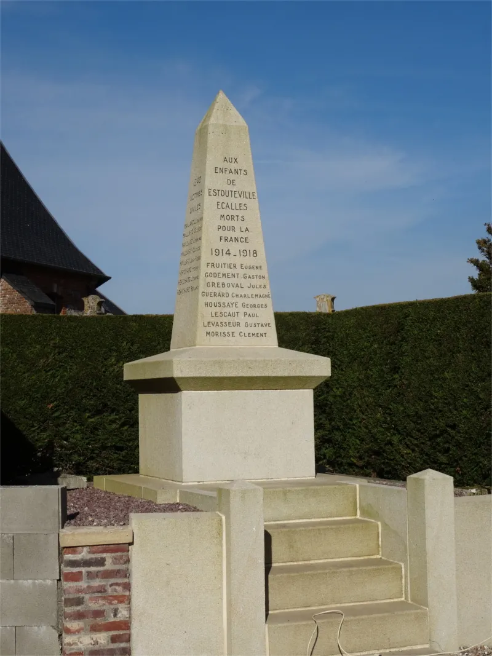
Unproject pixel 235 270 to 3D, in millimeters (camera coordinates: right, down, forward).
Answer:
(-103, -583, 7918)

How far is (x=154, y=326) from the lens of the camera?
475 inches

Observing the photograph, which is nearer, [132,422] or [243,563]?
[243,563]

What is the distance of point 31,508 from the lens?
204 inches

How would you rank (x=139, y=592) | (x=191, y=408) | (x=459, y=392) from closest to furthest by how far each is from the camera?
(x=139, y=592), (x=191, y=408), (x=459, y=392)

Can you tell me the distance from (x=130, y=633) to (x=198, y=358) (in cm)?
266

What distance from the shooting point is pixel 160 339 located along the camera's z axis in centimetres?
1204

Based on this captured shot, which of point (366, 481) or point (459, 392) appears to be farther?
point (459, 392)

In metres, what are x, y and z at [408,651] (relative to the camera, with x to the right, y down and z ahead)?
(1.18, 2.36, 5.67)

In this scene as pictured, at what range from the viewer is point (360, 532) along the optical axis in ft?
21.2

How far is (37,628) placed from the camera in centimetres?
512

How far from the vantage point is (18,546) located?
5.18 m

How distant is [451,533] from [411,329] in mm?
5555

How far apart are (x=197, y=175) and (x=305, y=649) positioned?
4820mm

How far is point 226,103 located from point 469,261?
22729mm

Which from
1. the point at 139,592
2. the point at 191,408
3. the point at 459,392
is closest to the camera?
the point at 139,592

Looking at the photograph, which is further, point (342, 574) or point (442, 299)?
point (442, 299)

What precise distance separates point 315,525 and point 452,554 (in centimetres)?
113

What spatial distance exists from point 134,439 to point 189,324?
4224 mm

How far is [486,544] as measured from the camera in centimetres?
619

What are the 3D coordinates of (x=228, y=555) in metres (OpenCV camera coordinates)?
(-0.12, 1.57, 5.35)

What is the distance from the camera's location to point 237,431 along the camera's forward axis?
24.3 ft

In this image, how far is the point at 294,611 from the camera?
5.74m
